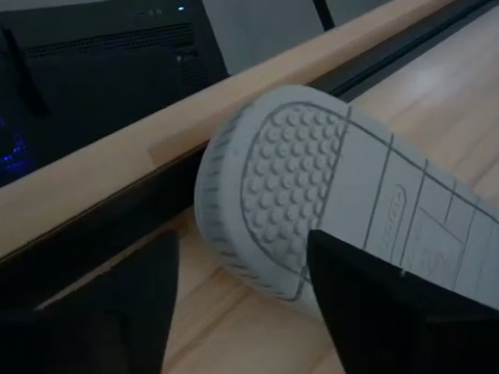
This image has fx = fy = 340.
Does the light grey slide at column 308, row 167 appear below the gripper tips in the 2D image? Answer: no
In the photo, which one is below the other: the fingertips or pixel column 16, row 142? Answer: the fingertips
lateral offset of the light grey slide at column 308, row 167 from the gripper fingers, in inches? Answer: right 0.9
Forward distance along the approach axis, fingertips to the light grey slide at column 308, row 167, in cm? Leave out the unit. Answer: 1.2
